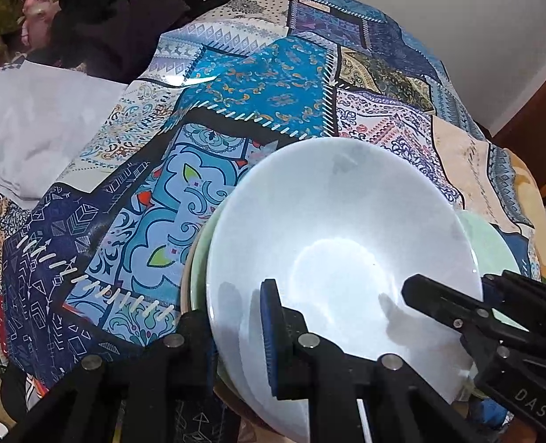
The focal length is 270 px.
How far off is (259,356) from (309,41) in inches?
18.42

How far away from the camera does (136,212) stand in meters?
0.194

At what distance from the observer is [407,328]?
0.138 m

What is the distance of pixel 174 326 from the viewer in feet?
0.482

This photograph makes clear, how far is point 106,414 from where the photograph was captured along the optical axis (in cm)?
4.8

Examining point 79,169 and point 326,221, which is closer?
point 326,221

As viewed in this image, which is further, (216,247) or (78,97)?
(78,97)

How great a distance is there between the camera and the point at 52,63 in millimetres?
381

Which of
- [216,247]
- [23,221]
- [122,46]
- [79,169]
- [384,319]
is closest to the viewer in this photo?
[216,247]

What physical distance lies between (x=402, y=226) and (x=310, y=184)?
2.55 inches

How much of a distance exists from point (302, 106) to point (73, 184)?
0.855ft

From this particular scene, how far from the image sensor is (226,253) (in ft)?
0.343

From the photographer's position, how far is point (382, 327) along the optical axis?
14.4 centimetres

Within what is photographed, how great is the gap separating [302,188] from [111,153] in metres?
0.222

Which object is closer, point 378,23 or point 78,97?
point 78,97

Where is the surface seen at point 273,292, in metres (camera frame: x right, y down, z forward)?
(0.000, 0.029, 0.107)

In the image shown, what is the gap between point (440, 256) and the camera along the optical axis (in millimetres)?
140

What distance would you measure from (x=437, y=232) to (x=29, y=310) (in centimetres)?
27.8

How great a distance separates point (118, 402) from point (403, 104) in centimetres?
43.4

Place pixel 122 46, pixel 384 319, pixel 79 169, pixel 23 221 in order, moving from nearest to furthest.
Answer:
pixel 384 319, pixel 79 169, pixel 23 221, pixel 122 46

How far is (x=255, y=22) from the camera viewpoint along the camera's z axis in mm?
417

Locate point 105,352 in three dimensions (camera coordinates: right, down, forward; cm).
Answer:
(-9.7, 7.9, 12.5)

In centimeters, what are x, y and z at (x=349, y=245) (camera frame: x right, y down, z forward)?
(4.6, 1.4, 15.9)
